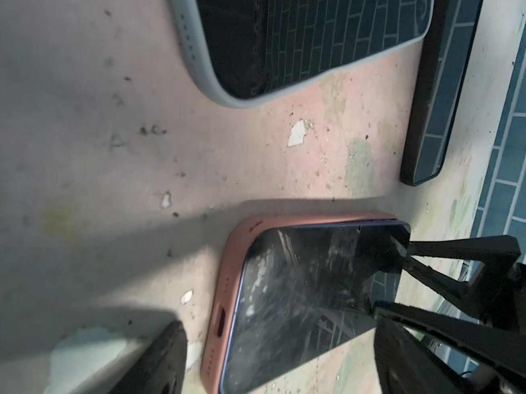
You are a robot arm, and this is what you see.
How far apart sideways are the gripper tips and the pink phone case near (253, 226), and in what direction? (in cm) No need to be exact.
left by 1

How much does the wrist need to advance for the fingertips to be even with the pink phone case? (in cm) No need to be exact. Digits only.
2

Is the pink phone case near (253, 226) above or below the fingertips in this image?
above

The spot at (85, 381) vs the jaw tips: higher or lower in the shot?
lower

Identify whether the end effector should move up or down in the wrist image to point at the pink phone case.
up

